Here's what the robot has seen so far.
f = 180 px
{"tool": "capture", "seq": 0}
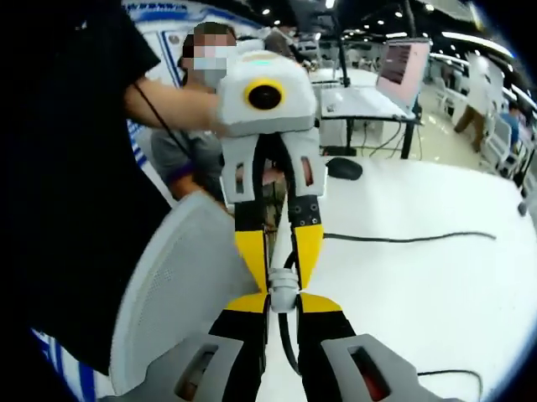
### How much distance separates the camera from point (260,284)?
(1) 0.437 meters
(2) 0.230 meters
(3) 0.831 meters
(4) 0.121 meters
(4) 0.121 meters

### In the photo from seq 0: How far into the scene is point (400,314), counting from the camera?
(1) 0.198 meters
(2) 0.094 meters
(1) 0.198 meters

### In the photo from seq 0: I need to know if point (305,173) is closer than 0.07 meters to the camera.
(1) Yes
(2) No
(2) No

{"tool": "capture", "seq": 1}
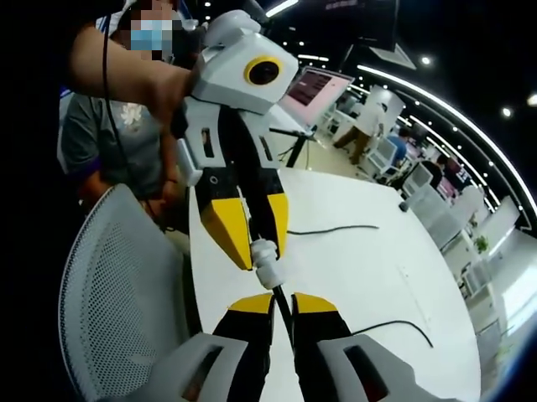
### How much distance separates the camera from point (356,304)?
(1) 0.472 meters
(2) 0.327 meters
(2) 0.327 meters

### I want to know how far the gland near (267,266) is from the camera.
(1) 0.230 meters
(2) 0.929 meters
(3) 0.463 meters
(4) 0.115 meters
(4) 0.115 meters

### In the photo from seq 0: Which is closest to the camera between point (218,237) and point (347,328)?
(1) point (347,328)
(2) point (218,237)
(1) point (347,328)

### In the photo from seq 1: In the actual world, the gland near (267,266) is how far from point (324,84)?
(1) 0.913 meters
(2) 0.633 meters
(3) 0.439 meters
(2) 0.633 meters

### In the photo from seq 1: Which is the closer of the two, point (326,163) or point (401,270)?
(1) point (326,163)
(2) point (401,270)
(2) point (401,270)

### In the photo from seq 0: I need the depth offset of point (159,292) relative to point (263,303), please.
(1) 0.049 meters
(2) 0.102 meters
(2) 0.102 meters

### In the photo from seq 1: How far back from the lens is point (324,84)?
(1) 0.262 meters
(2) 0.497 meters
(2) 0.497 meters

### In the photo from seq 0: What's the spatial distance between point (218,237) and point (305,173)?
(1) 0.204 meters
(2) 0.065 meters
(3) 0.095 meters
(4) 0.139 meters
(1) 0.204 meters

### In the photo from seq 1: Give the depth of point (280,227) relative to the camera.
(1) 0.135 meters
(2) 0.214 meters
(1) 0.135 meters

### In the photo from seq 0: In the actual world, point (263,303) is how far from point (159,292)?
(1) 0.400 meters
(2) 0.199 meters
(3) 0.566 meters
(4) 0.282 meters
(2) 0.199 meters

